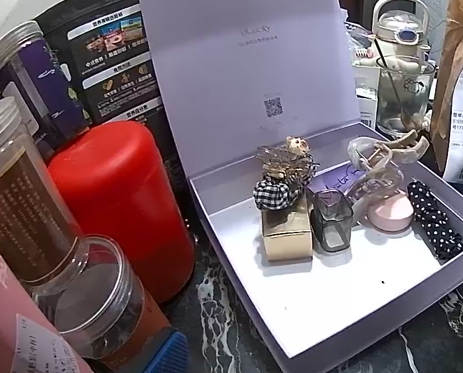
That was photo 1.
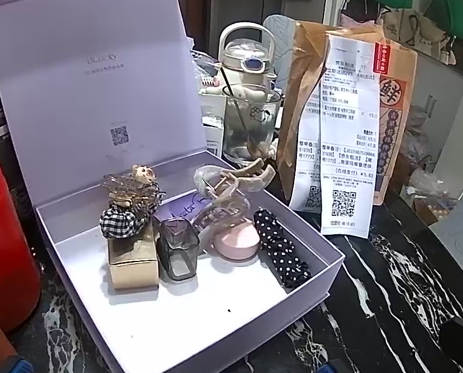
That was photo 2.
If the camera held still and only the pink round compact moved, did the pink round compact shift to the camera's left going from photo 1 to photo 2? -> yes
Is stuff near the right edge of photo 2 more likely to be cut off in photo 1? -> yes
